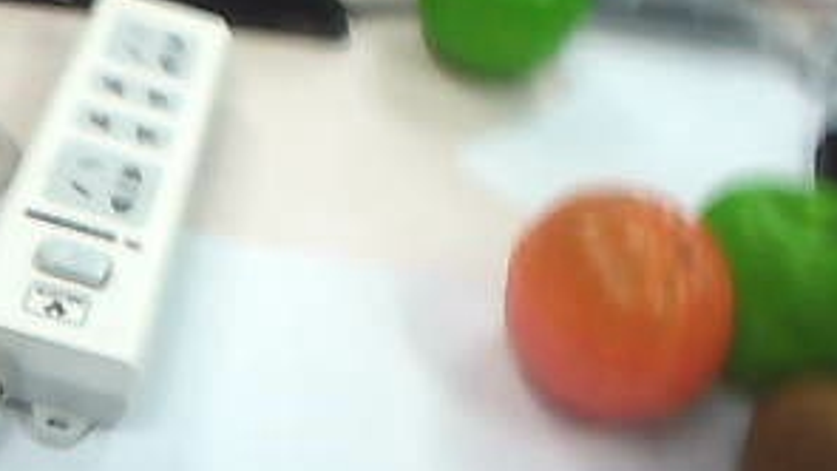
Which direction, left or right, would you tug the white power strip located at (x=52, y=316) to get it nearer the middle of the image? right
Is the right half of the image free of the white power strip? yes
